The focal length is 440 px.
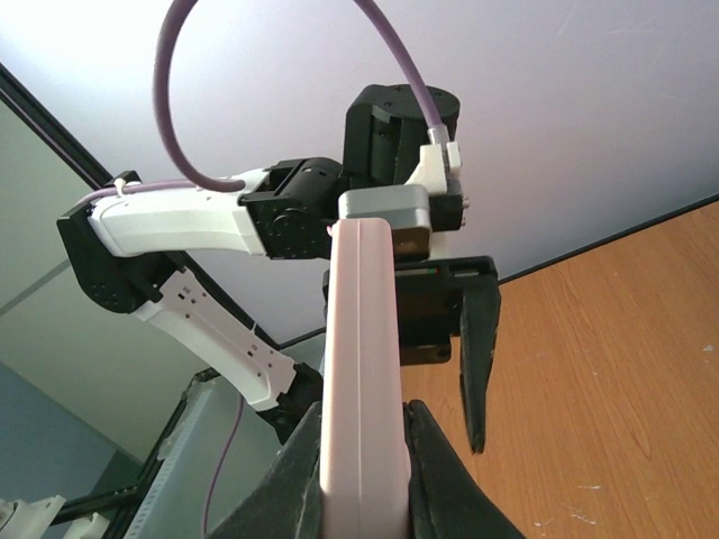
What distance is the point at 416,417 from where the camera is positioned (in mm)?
80

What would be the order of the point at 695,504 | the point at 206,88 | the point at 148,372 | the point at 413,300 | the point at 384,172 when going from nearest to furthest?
the point at 413,300 → the point at 384,172 → the point at 695,504 → the point at 206,88 → the point at 148,372

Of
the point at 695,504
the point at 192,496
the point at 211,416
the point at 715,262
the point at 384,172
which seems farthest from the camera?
the point at 211,416

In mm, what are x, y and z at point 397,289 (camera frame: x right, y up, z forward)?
(21, -12, 242)

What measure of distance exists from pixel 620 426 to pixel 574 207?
0.375 m

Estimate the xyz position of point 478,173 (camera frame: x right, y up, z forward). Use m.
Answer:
(0.185, 0.146, 0.685)

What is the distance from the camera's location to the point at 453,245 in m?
0.768

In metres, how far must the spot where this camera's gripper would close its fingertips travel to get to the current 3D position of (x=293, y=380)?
0.480

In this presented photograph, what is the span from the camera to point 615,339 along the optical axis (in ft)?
1.666

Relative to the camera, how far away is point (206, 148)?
0.711 meters

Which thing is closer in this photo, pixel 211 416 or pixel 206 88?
pixel 206 88

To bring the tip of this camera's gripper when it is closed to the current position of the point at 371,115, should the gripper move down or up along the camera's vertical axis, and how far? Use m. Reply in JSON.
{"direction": "up", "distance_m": 0.128}

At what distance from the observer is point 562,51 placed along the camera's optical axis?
22.49 inches

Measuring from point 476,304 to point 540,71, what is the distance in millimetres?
491

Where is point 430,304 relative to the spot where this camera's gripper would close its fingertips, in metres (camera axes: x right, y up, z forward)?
(0.039, 0.012, 0.152)

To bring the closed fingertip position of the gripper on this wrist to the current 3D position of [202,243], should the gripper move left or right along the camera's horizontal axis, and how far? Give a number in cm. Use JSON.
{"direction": "left", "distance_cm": 14.0}

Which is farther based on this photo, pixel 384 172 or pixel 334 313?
pixel 384 172

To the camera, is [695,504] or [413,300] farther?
[695,504]

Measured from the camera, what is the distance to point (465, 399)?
0.698 feet

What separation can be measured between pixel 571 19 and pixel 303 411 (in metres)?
0.594

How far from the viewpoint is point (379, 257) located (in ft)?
0.296

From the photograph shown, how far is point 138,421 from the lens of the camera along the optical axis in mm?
1403

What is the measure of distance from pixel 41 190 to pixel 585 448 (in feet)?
3.603

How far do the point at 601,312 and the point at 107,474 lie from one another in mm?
2785

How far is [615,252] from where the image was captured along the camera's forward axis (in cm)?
61.0

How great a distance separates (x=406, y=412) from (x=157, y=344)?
4.047 feet

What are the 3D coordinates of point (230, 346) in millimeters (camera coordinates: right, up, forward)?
(-149, -92, 512)
